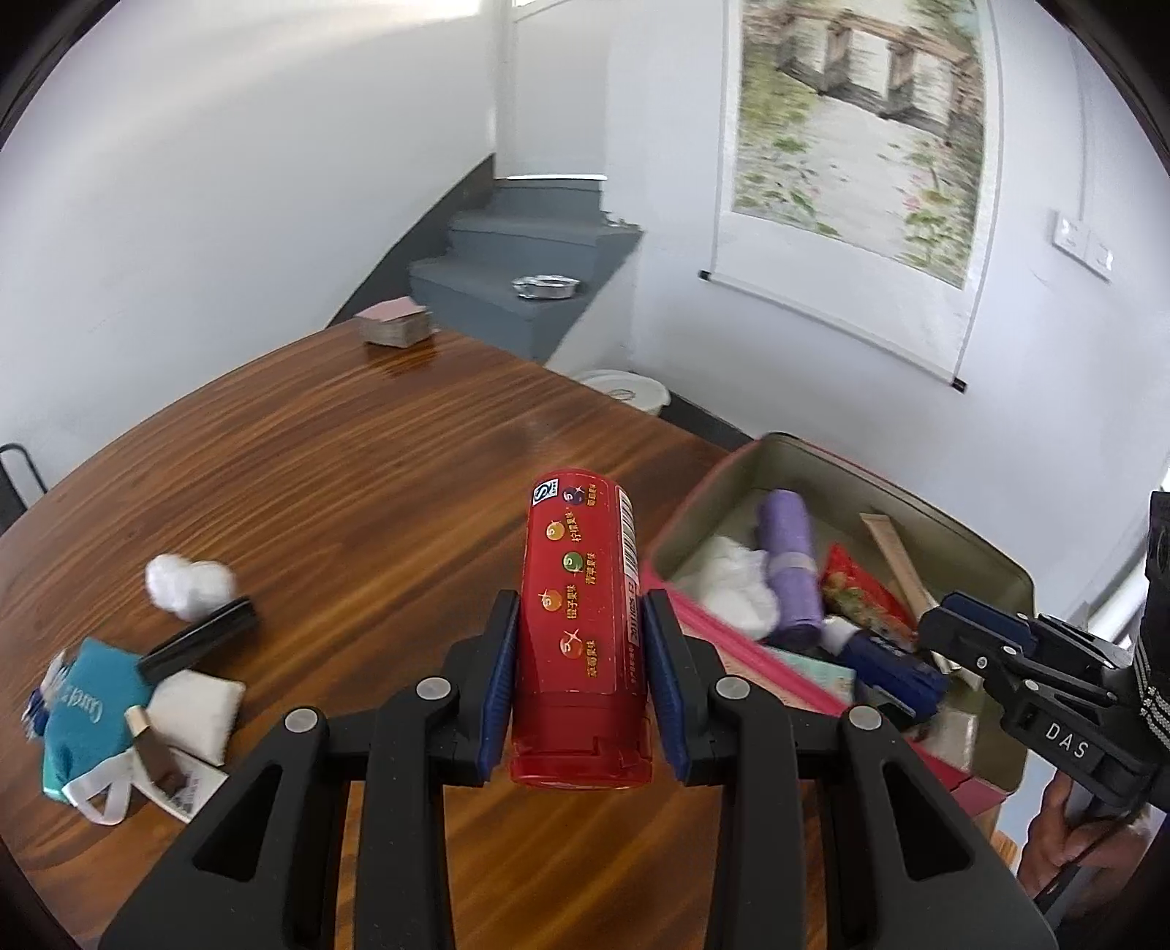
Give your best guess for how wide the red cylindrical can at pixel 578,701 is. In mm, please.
29 millimetres
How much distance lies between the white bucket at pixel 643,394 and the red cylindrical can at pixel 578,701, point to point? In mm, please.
1320 millimetres
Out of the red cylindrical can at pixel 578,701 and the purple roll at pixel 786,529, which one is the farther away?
the purple roll
